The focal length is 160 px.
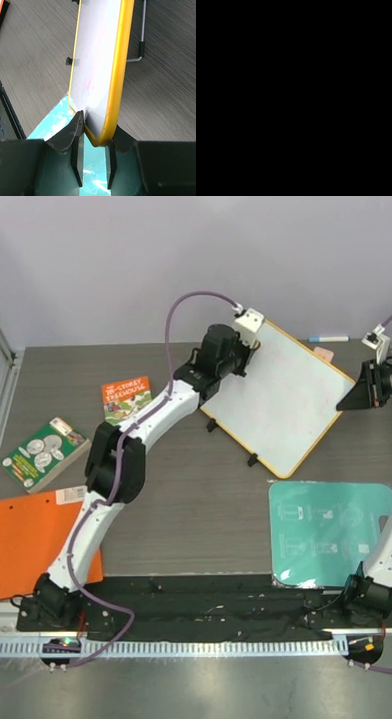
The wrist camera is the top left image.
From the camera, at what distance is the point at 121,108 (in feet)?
1.02

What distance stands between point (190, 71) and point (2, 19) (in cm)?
63.2

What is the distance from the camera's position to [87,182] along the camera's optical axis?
13.72 inches

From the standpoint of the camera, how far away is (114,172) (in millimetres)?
84

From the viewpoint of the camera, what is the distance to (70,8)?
0.39m

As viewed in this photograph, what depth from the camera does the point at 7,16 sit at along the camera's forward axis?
556 millimetres

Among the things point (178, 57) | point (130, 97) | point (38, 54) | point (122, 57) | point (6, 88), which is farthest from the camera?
point (6, 88)

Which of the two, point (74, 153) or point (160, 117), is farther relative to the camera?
point (160, 117)

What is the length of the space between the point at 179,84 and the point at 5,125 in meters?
0.54

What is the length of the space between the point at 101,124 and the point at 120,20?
0.06m

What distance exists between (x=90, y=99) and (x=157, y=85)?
0.19 m

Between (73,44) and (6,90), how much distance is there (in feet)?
1.05

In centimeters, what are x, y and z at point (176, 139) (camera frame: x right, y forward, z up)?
(12.8, 25.7, -6.7)

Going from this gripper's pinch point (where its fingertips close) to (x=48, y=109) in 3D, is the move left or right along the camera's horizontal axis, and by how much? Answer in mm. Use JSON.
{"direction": "left", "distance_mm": 131}

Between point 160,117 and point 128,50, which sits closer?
point 160,117

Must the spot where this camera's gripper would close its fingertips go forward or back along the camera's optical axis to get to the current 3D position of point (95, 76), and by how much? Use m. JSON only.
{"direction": "back", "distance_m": 0.033}

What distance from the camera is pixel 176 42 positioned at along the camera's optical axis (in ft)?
0.85

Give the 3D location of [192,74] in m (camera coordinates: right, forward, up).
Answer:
(0.147, 0.247, 0.037)

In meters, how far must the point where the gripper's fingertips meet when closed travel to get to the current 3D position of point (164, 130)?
0.17

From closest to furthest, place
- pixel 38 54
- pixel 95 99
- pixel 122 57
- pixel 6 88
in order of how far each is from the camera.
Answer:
pixel 122 57 < pixel 95 99 < pixel 38 54 < pixel 6 88

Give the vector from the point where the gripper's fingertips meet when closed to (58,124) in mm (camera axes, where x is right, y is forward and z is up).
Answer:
(-98, 252, -48)

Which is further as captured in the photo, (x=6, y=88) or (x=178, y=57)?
(x=6, y=88)

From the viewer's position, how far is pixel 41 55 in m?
0.45

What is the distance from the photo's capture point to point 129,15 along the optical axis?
8.5cm

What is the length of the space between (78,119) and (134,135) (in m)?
0.20

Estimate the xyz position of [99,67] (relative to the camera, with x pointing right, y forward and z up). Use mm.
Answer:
(1, 111, 21)

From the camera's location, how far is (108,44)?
9.6 centimetres
